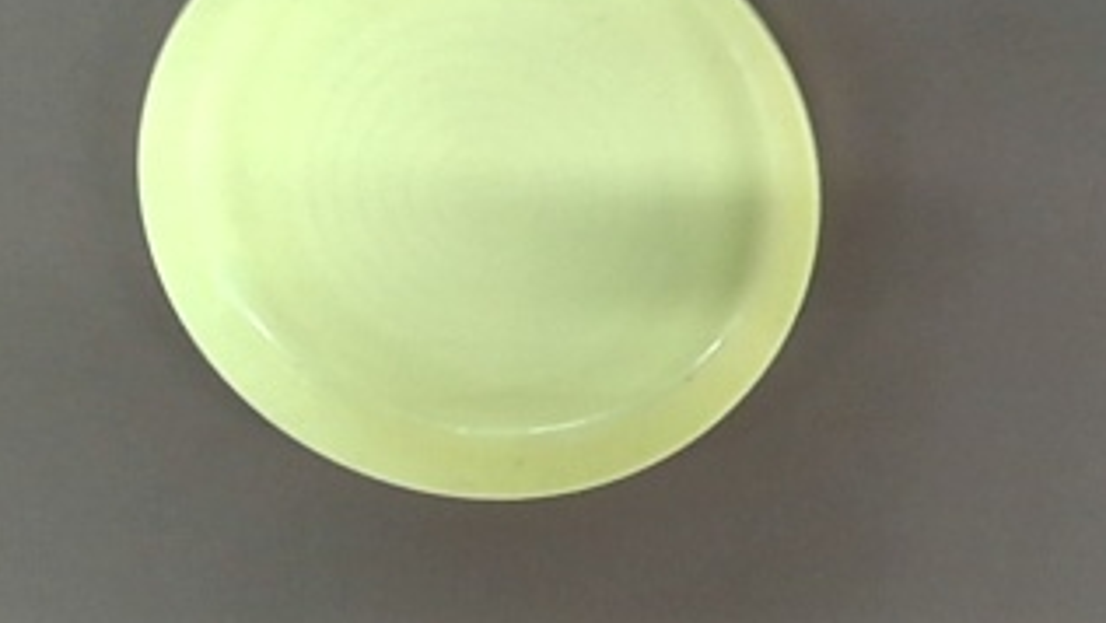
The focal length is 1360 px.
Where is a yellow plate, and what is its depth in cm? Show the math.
Location: (477, 148)
Edges: (141, 183), (817, 183)
Span in the image = 817 − 141 = 676 px
True span ≈ 18.7 cm
Depth = focal length × true span / span in the image = 1360 × 18.7 / 676 = 37.6 cm
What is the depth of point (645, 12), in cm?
36.2
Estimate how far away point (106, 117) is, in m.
0.377
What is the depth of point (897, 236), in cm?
39.4
